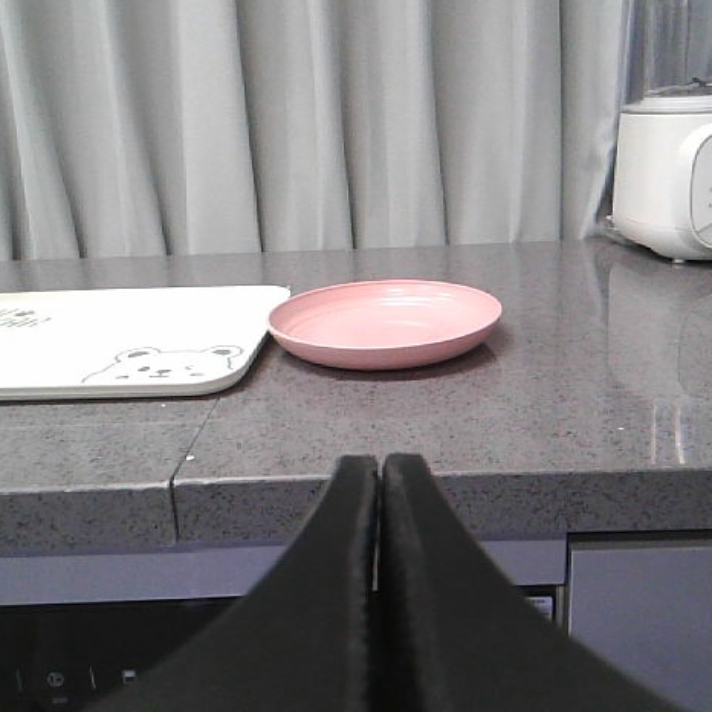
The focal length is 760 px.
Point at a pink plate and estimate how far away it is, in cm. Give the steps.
Position in the image: (390, 323)
Endpoints: (269, 324), (494, 324)
Size in pixels = 494 - 269 = 225 px
Real size ≈ 19.0 cm
Depth = focal length · real size / size in pixels = 760 · 19.0 / 225 = 64.2 cm
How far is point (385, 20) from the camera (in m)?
0.971
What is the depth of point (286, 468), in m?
0.440
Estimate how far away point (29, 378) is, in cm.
59.0
